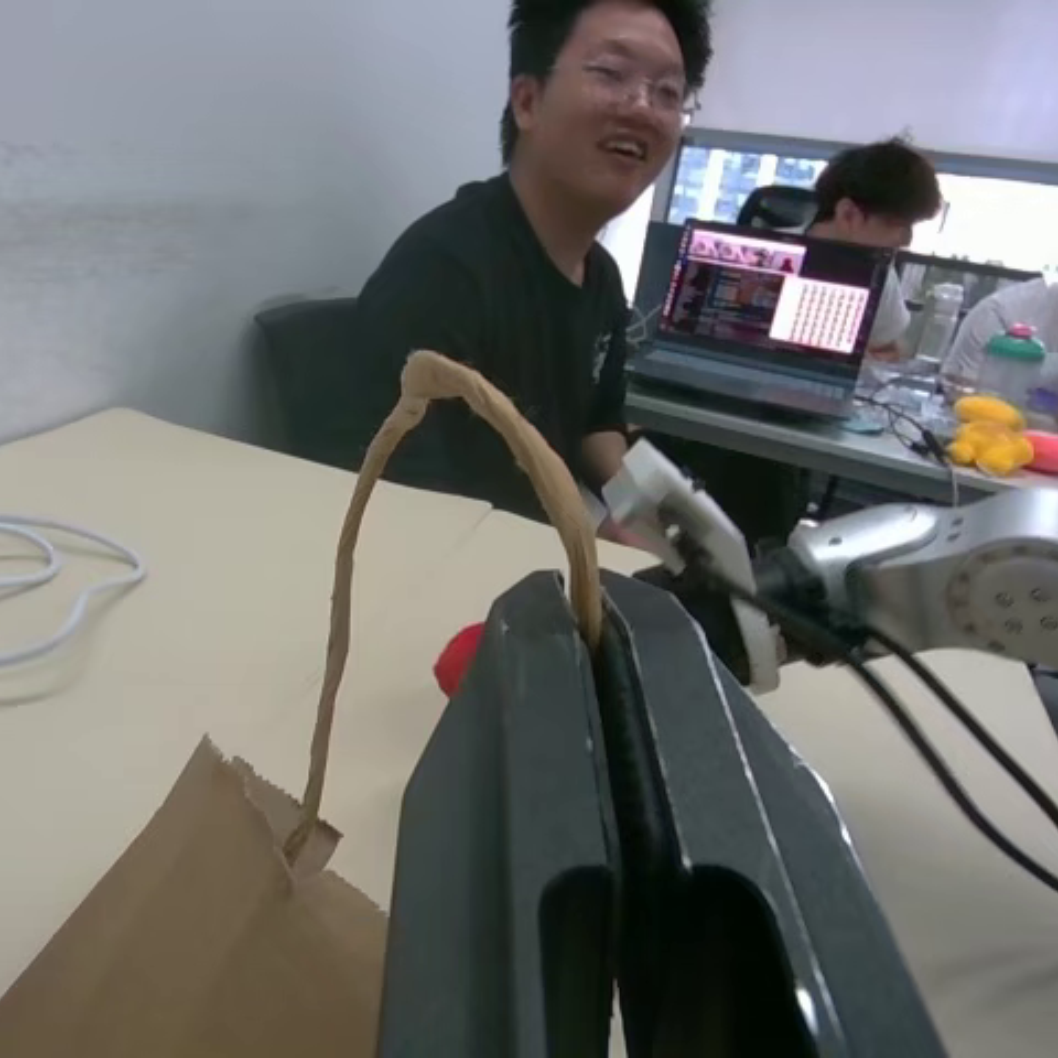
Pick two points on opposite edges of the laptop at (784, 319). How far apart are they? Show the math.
True size ≈ 31.2 cm
Edges: (666, 295), (867, 337)
Size in pixels = √((867 - 666)² + (337 - 295)²) = 205 px
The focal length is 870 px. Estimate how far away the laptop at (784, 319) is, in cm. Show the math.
Depth = focal length × true size / size in pixels = 870 × 31.2 / 205 = 132.4 cm
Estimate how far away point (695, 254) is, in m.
1.366
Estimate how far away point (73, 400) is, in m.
0.842
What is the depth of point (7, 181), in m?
0.728
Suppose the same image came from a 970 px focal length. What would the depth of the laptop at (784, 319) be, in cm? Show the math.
Depth = focal length × true size / size in pixels = 970 × 31.2 / 205 = 147.6 cm
